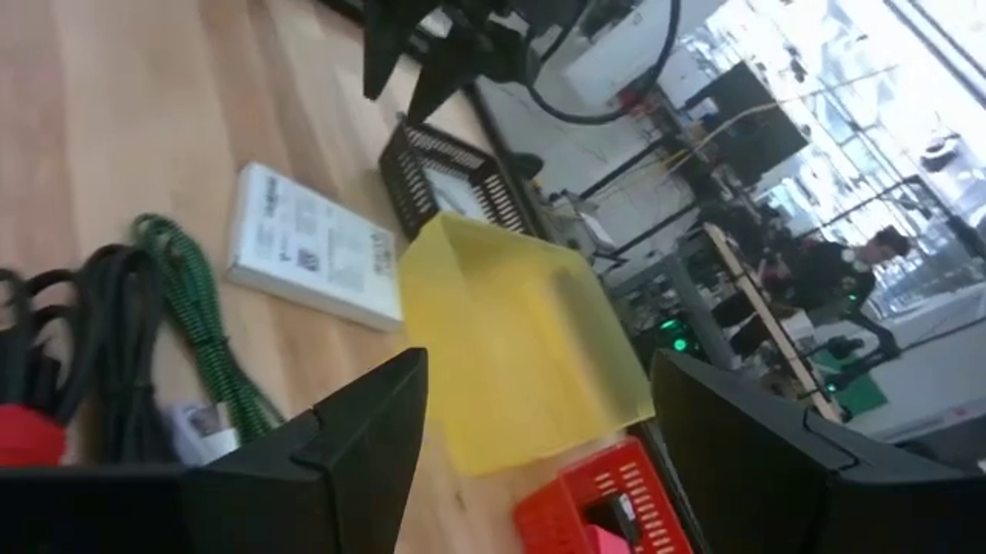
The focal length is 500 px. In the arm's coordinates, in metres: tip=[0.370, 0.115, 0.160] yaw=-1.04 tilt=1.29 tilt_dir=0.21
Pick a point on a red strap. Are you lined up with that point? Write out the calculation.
Red strap: at (33, 437)
Going straight down, the gripper lands at: (178, 543)
Error right in the image ≈ -0.063 m
Error up in the image ≈ 0.011 m
Image right, in the arm's axes = (cos(yaw), sin(yaw)) = (cos(-1.04), sin(-1.04)) = (0.506, -0.862)
Image up, in the arm's axes = (-sin(yaw), cos(yaw)) = (0.862, 0.506)
Move = error right × image right + error up × image up = -0.063 × (0.506, -0.862) + 0.011 × (0.862, 0.506) = (-0.022, 0.060) m
Target = tip + move = (0.370, 0.115) + (-0.022, 0.060) = (0.348, 0.175) m
Length of the move = √((-0.022)² + 0.060²) = 0.064 m
Lined up (within 0.02 m)? 0.064 ≥ 0.02, so no
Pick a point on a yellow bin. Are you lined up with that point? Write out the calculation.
Yellow bin: at (539, 387)
Going straight down, the gripper lands at: (178, 543)
Error right in the image ≈ 0.254 m
Error up in the image ≈ 0.199 m
Image right, in the arm's axes = (cos(yaw), sin(yaw)) = (cos(-1.04), sin(-1.04)) = (0.506, -0.862)
Image up, in the arm's axes = (-sin(yaw), cos(yaw)) = (0.862, 0.506)
Move = error right × image right + error up × image up = 0.254 × (0.506, -0.862) + 0.199 × (0.862, 0.506) = (0.300, -0.118) m
Target = tip + move = (0.370, 0.115) + (0.300, -0.118) = (0.670, -0.003) m
Length of the move = √(0.300² + (-0.118)²) = 0.322 m
Lined up (within 0.02 m)? 0.322 ≥ 0.02, so no
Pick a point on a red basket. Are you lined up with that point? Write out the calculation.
Red basket: at (618, 470)
Going straight down, the gripper lands at: (178, 543)
Error right in the image ≈ 0.316 m
Error up in the image ≈ 0.129 m
Image right, in the arm's axes = (cos(yaw), sin(yaw)) = (cos(-1.04), sin(-1.04)) = (0.506, -0.862)
Image up, in the arm's axes = (-sin(yaw), cos(yaw)) = (0.862, 0.506)
Move = error right × image right + error up × image up = 0.316 × (0.506, -0.862) + 0.129 × (0.862, 0.506) = (0.271, -0.207) m
Target = tip + move = (0.370, 0.115) + (0.271, -0.207) = (0.641, -0.092) m
Length of the move = √(0.271² + (-0.207)²) = 0.341 m
Lined up (within 0.02 m)? 0.341 ≥ 0.02, so no
